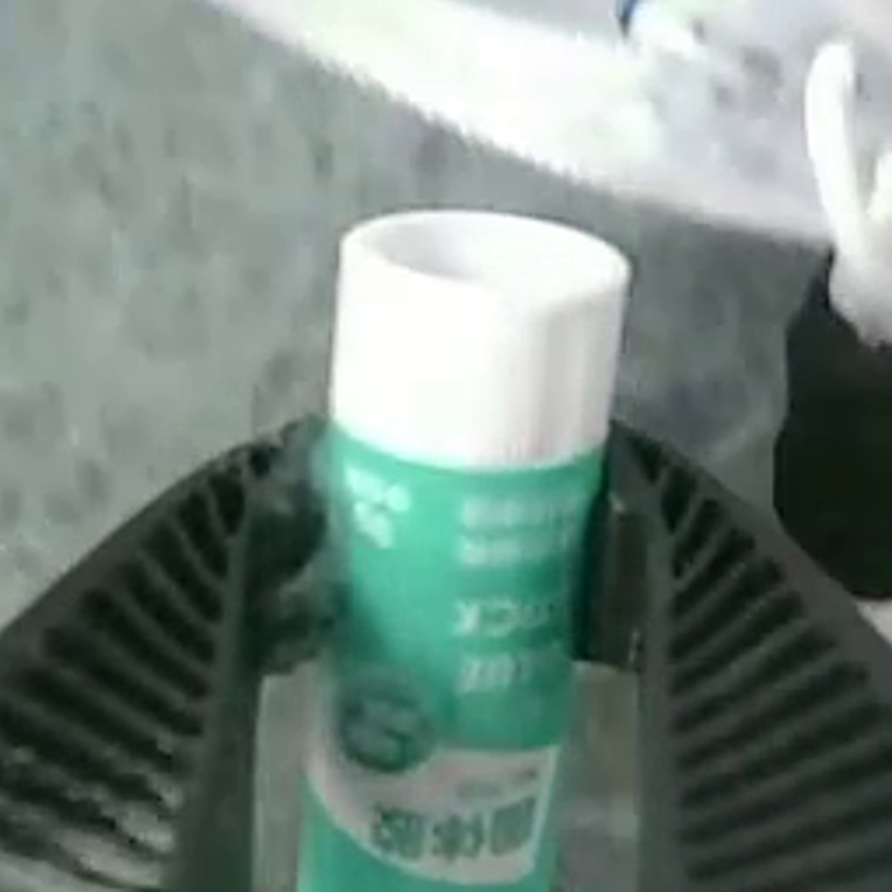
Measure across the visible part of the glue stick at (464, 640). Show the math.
Actual size ≈ 1.8 cm
Opposite edges: (337, 626), (570, 652)
Size in pixels = √((570 − 337)² + (652 − 626)²) = 234 px
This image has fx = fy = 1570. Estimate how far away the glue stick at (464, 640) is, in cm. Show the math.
Depth = focal length × actual size ÷ size in pixels = 1570 × 1.8 ÷ 234 = 12.1 cm
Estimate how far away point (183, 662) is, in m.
0.10
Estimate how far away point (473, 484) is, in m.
0.12
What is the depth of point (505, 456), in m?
0.12
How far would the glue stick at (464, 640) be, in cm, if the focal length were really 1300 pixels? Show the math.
Depth = focal length × actual size ÷ size in pixels = 1300 × 1.8 ÷ 234 = 10.0 cm
